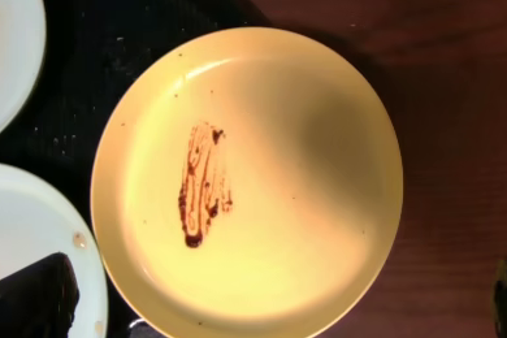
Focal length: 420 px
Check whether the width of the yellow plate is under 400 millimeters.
Yep
